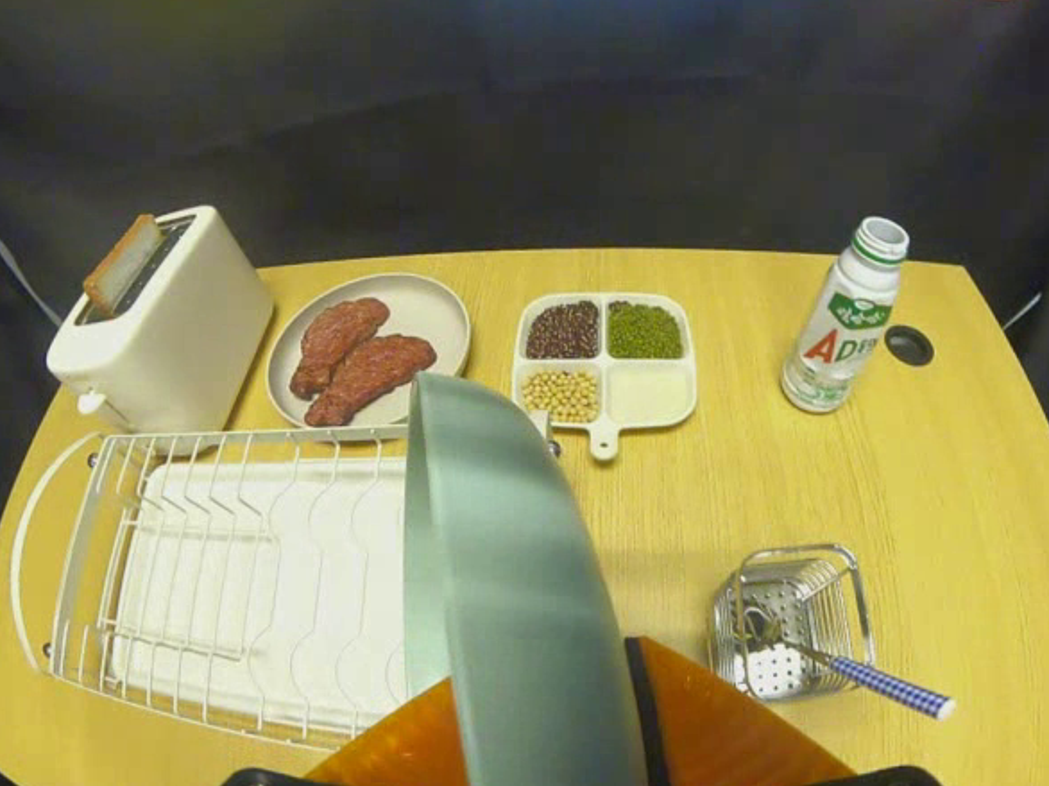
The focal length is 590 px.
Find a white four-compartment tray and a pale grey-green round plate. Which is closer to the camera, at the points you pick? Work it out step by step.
White four-compartment tray: at (605, 360), depth ≈ 50.0 cm
Pale grey-green round plate: at (516, 647), depth ≈ 8.0 cm
Comparison: 8.0 < 50.0
Answer: pale grey-green round plate
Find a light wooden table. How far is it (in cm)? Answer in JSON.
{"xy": [963, 504], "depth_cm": 42.8}
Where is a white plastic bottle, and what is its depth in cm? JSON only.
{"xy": [842, 319], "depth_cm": 38.8}
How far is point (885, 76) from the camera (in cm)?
49.2
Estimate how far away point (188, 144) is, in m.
0.498
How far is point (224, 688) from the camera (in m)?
0.324
